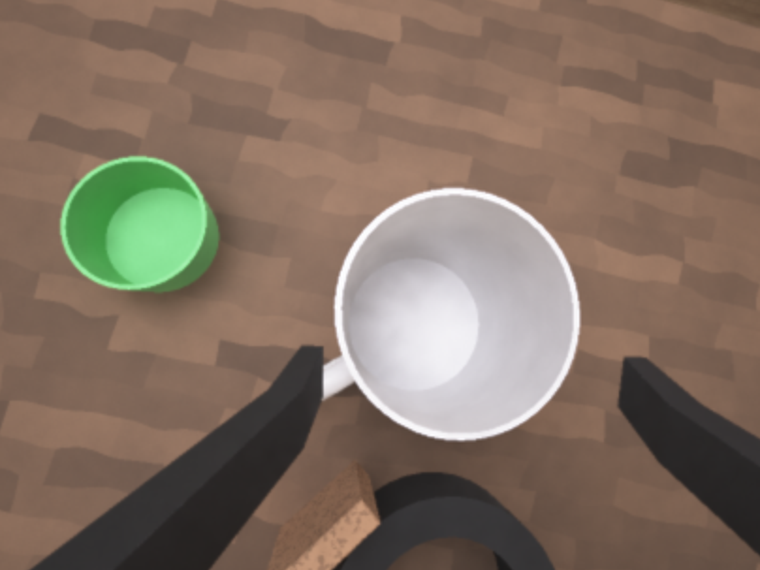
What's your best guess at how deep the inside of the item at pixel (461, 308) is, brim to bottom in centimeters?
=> 11.4
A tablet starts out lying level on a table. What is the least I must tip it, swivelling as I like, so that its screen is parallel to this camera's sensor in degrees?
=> 8
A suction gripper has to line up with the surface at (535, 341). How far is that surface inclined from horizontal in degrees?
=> 89
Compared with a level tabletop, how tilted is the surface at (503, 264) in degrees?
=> 88
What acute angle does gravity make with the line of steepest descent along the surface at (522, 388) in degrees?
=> 1
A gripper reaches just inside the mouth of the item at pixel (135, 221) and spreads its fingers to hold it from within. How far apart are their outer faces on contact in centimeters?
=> 6.2
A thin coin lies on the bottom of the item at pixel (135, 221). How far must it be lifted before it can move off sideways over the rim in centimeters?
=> 3.8
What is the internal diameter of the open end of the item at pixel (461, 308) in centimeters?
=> 8.6
